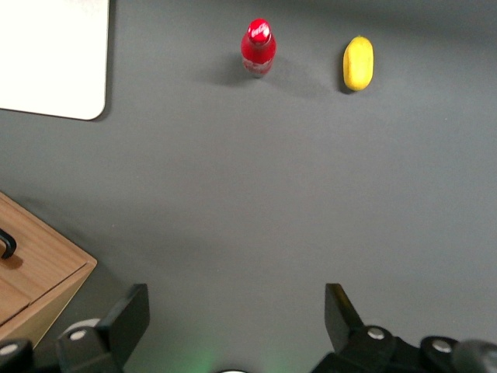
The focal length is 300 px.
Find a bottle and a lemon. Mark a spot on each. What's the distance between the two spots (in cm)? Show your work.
Bottle: at (258, 47), depth ≈ 39.4 cm
Lemon: at (357, 63), depth ≈ 49.3 cm
Offset across the image ≈ 16.8 cm
Depth offset = 49.3 − 39.4 = 9.9 cm
Straight-line distance = √(offset across the image² + depth offset²) = √(16.8² + 9.9²) = 19.5 cm
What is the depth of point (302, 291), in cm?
61.0
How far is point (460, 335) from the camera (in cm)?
63.1
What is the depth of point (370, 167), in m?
0.566
